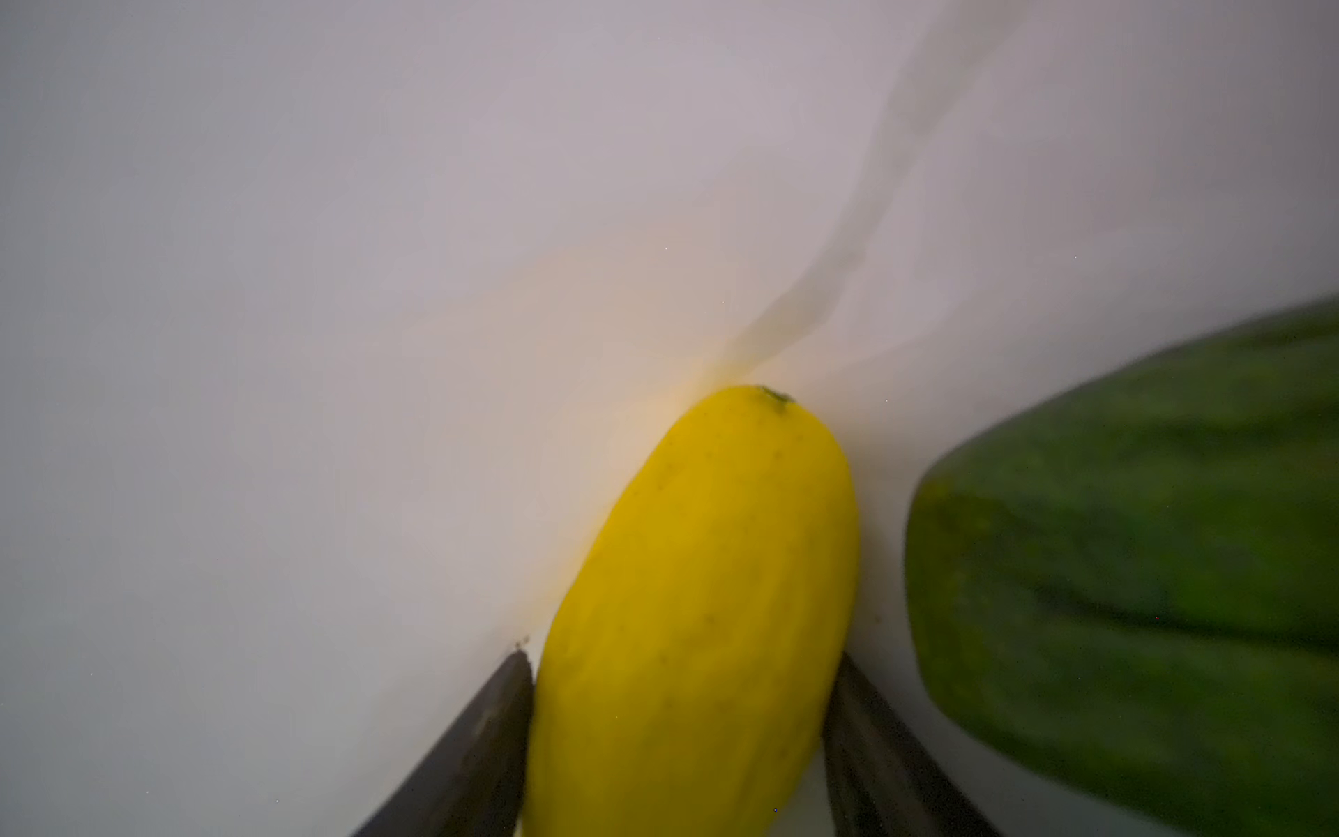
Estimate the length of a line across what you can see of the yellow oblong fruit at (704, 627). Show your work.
Physical span: about 4.6 cm
Endpoints: (569, 592), (837, 662)
Apparent span = sqrt((837 - 569)^2 + (662 - 592)^2) = 277 px
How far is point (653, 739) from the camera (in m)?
0.07
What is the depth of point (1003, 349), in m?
0.08
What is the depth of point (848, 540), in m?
0.08
